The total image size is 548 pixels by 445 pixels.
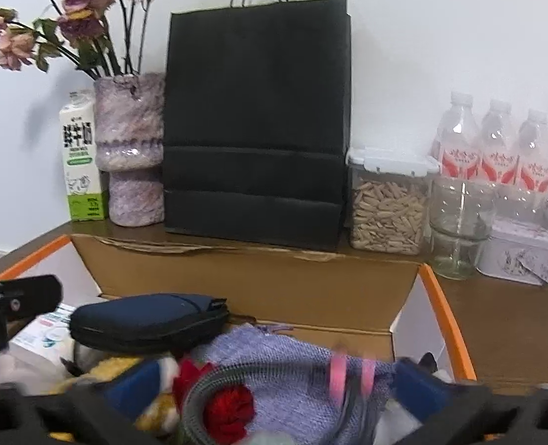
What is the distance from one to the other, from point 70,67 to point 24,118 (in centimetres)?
19.8

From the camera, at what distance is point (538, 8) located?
39.8 centimetres

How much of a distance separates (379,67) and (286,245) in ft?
0.999

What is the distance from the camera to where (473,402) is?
0.233 feet

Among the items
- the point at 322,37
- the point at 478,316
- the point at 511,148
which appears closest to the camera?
the point at 478,316

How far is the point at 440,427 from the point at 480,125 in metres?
0.529

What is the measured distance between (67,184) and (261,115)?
1.260ft

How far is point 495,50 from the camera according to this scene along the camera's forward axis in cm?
44.7

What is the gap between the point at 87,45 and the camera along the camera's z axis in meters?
0.494

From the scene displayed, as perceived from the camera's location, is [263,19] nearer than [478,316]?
No

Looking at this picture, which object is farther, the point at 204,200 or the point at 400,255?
the point at 204,200

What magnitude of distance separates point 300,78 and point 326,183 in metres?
0.138

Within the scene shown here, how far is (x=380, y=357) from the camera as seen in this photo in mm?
272

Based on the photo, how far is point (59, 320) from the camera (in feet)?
0.773

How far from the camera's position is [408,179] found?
1.453ft

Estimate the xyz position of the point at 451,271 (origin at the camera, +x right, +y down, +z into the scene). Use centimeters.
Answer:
(21.8, 5.5, 41.5)

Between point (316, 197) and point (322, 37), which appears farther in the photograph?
point (316, 197)

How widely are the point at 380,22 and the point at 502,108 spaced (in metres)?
0.219

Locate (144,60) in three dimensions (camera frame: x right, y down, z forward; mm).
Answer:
(-231, -299, 595)

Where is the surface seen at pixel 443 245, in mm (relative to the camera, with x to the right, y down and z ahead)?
(209, 24, 424)

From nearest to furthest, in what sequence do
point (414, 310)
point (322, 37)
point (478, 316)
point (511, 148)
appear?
point (414, 310) → point (478, 316) → point (322, 37) → point (511, 148)

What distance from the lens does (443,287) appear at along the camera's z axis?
1.277 feet

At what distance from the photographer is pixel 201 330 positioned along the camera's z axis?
0.227 meters
